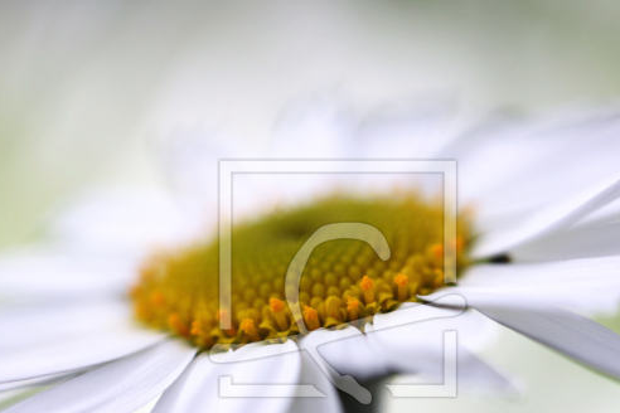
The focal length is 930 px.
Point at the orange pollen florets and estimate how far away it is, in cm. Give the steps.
Position in the image: (318, 283)
Edges: (134, 309), (466, 233)
Span in the image = sqrt((466 - 134)**2 + (309 - 233)**2) = 341 px
Physical span ~ 1.9 cm
Depth = focal length * physical span / span in the image = 930 * 1.9 / 341 = 5.2 cm
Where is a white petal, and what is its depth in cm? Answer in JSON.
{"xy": [10, 363], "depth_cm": 4.9}
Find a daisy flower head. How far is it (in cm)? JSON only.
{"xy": [305, 320], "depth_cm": 4.6}
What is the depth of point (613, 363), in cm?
3.8
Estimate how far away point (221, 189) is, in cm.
7.3
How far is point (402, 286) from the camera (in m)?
0.047
